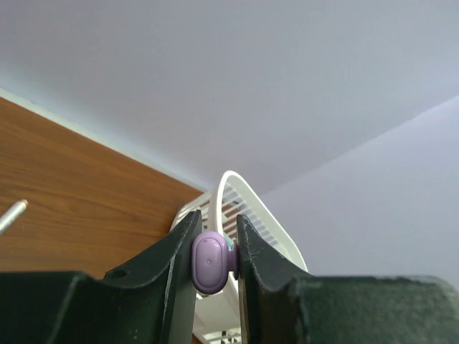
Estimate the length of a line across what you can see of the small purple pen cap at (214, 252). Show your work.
Physical span: about 2.4 cm
Endpoints: (214, 231), (214, 293)
Apparent span = 293 - 231 = 62 px
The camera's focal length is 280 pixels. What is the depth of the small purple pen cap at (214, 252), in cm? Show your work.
Distance from the camera = focal length * physical span / apparent span = 280 * 2.4 / 62 = 10.8 cm
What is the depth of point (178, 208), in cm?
67.5
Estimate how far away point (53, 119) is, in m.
0.487
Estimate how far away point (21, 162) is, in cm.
40.2
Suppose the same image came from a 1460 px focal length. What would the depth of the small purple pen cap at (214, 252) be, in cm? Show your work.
Distance from the camera = focal length * physical span / apparent span = 1460 * 2.4 / 62 = 56.5 cm
